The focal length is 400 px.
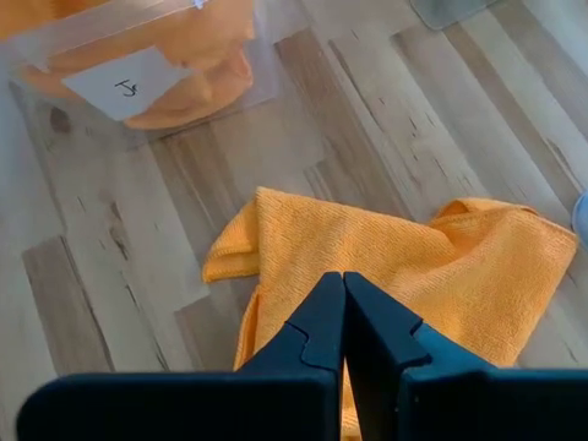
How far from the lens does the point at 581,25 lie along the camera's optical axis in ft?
1.048

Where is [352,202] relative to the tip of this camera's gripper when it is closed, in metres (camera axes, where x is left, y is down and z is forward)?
(-0.031, -0.033, 0.199)

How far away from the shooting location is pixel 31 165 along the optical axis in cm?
35.3

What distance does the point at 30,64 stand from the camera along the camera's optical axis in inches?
7.89

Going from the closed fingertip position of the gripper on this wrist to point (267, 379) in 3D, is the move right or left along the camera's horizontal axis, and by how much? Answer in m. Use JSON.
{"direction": "left", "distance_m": 0.017}

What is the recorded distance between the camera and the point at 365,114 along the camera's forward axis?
32.5 cm

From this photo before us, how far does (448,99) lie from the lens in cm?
31.9

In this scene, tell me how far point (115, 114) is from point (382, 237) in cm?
20.7

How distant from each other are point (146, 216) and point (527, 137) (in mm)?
309

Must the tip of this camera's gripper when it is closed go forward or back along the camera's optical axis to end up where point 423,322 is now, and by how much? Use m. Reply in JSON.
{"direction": "back", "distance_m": 0.034}

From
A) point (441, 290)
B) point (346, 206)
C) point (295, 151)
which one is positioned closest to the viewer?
point (441, 290)

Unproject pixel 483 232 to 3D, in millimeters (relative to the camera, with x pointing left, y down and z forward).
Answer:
(-130, 8, 267)

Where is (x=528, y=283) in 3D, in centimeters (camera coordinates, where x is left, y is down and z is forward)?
(-15.7, 4.2, 25.9)

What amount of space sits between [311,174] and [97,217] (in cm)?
18.0

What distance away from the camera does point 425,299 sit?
0.845 ft

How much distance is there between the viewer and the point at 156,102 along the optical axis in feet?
0.945

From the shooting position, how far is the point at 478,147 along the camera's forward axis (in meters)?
0.306

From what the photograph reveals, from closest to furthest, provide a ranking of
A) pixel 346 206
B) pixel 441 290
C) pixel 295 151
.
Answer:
pixel 441 290, pixel 346 206, pixel 295 151

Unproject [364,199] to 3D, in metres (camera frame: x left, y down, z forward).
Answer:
(-0.055, -0.017, 0.308)

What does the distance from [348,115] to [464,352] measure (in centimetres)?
28.5

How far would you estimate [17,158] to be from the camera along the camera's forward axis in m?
0.357

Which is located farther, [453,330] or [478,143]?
[478,143]

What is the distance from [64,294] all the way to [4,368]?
7.0 centimetres

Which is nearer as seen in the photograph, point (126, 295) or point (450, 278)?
point (450, 278)

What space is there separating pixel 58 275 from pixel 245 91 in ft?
0.704

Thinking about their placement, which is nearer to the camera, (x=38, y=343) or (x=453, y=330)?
(x=453, y=330)

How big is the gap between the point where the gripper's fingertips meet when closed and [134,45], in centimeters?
19.5
